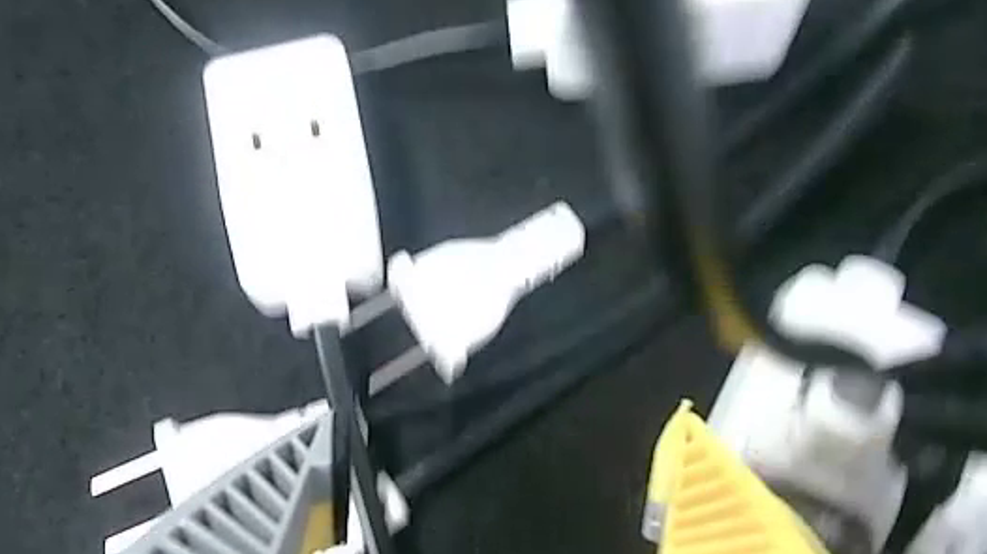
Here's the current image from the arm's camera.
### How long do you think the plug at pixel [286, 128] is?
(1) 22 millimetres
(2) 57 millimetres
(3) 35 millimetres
2

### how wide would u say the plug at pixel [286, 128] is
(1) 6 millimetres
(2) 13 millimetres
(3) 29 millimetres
3

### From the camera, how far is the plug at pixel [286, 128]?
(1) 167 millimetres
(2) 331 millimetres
1

